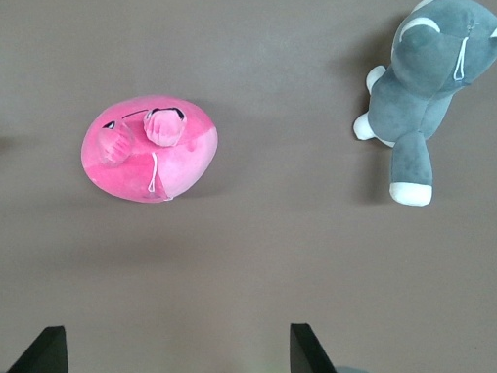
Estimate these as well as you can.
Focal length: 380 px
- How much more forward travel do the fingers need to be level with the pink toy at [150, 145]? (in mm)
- ~302 millimetres
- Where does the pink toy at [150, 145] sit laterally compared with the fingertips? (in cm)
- 5.1 centimetres to the left
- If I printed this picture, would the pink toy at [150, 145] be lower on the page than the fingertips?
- no
